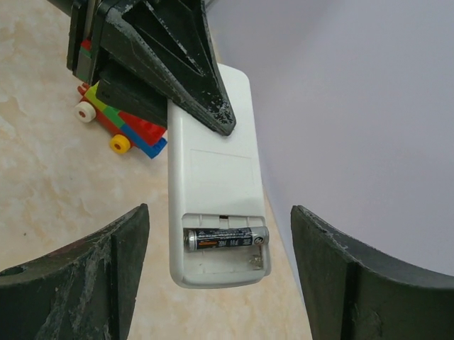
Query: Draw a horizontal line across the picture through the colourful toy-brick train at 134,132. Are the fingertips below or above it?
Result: below
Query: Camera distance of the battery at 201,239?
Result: about 0.148 m
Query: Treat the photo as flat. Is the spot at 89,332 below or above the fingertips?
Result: below
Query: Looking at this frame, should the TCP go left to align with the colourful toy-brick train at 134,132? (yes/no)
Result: yes
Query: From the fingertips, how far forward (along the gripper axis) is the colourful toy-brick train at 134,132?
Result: about 0.242 m
